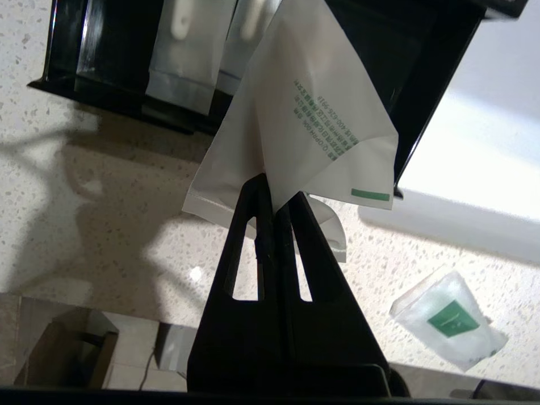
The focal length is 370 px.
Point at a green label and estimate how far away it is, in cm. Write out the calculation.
Pixel: (452, 320)
Edge pixels: (442, 333), (465, 311)
Span in pixels = sqrt((465 - 442)**2 + (333 - 311)**2) = 32 px
Real span ~ 2.6 cm
Distance from the camera = focal length * real span / span in pixels = 370 * 2.6 / 32 = 30.1 cm
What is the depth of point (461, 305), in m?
0.308
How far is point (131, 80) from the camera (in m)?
0.223
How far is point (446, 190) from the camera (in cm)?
29.2
